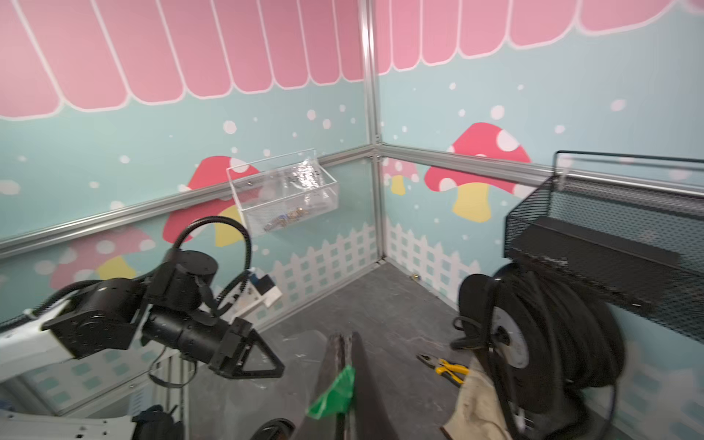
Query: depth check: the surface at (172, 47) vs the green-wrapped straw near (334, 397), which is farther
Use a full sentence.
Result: Comparing the green-wrapped straw near (334, 397) and the surface at (172, 47), the more distant object is the surface at (172, 47).
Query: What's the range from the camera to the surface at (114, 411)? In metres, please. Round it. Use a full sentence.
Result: The camera is separated from the surface at (114, 411) by 0.59 m.
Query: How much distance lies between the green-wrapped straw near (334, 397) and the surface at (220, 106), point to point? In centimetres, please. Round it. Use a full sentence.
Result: The distance of the green-wrapped straw near (334, 397) from the surface at (220, 106) is about 62 cm.
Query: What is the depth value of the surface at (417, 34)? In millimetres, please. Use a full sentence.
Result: The distance from the camera to the surface at (417, 34) is 578 mm.
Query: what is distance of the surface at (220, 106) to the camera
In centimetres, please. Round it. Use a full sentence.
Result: The surface at (220, 106) has a depth from the camera of 55 cm.
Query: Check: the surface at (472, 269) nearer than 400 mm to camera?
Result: No.
